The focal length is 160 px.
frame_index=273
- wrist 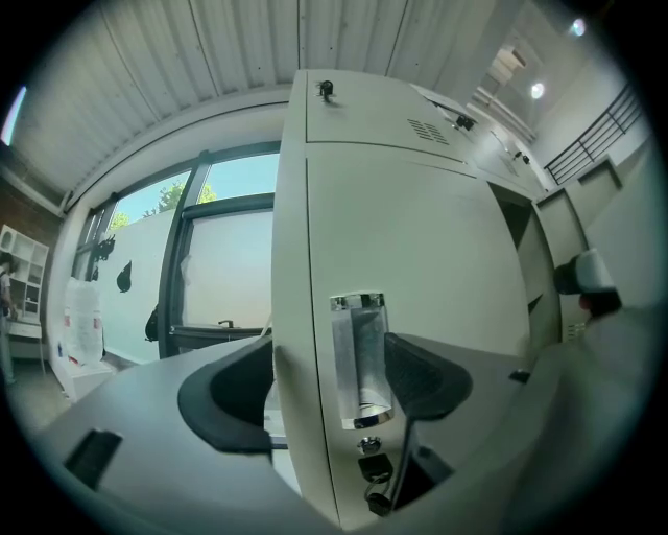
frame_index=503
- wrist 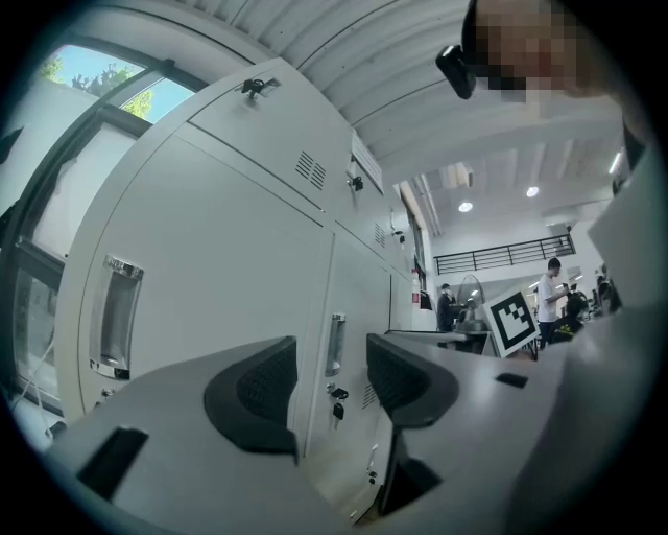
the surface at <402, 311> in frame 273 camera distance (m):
0.116
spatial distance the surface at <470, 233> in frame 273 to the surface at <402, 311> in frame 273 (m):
0.130
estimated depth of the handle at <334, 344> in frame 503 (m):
0.259
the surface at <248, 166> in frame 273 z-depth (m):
1.088
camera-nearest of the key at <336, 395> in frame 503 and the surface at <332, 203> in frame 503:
key at <336, 395> in frame 503
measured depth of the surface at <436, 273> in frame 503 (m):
5.729
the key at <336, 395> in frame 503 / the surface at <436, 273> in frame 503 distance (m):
6.967
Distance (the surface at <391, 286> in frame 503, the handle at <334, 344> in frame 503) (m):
0.313
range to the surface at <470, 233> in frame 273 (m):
0.146
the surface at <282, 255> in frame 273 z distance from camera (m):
0.121
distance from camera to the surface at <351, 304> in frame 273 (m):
0.114
